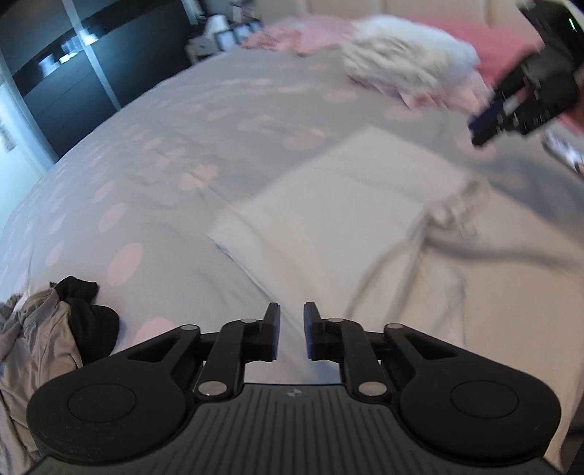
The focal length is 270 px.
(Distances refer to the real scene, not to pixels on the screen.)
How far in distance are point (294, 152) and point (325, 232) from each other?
16.8cm

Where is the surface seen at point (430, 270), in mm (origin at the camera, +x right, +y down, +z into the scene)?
(128, 25, 230)

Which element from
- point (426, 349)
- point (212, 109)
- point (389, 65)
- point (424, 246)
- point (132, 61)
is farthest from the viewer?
point (132, 61)

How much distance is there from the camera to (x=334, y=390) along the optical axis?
6.0 centimetres

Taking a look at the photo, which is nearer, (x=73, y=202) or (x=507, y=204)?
(x=507, y=204)

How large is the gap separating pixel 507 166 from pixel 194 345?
0.42 meters

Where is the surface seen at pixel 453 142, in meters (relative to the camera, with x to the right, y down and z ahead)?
(0.240, -0.151, 0.337)

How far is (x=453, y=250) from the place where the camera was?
0.24 m

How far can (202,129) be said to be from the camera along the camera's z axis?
1.791ft

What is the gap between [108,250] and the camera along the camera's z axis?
0.36 metres

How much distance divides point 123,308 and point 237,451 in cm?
31.2

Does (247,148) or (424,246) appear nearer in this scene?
(424,246)

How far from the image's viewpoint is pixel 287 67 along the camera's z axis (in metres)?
0.72

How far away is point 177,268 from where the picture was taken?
299mm

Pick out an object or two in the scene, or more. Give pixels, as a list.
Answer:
- white garment (350, 219)

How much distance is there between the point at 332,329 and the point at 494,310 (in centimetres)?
18.7

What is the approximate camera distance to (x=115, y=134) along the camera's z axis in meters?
0.78

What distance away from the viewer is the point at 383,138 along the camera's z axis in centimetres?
37.0
